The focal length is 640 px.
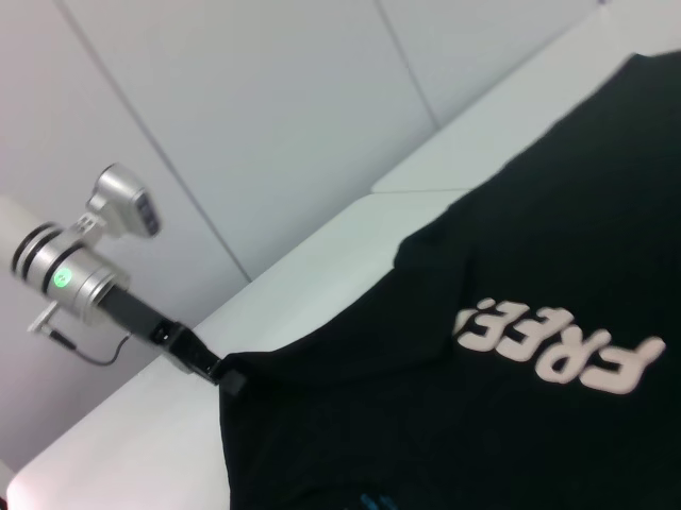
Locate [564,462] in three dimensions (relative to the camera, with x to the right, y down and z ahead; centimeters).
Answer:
(11.5, 10.9, 34.4)

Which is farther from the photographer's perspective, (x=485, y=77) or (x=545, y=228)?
(x=485, y=77)

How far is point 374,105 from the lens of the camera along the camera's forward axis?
39.35 inches

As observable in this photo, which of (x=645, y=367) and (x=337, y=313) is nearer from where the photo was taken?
(x=645, y=367)

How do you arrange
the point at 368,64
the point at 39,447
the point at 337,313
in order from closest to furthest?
the point at 337,313 < the point at 39,447 < the point at 368,64

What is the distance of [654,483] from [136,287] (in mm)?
727

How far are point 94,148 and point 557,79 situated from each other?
0.65 m

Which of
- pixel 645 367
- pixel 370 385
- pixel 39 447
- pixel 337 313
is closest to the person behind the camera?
pixel 645 367

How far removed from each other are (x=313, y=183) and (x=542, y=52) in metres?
0.46

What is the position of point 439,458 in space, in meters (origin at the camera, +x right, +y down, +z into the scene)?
(0.057, 0.124, 0.397)

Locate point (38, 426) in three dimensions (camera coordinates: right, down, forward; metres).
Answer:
(-0.402, 0.222, 0.851)

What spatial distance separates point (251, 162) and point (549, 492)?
69.4cm

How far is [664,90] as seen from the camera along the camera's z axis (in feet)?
2.27

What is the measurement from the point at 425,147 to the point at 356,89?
13.6 centimetres

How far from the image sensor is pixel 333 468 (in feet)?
1.46

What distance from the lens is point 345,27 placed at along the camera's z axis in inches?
37.85

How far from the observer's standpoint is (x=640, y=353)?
1.253ft

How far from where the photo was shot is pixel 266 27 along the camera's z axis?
0.91 metres

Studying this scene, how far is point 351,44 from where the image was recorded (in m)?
0.97

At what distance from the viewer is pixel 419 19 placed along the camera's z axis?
3.308 ft

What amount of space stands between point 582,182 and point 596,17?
2.040ft

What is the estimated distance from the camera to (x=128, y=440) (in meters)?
0.67

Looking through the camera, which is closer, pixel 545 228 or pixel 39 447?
pixel 545 228
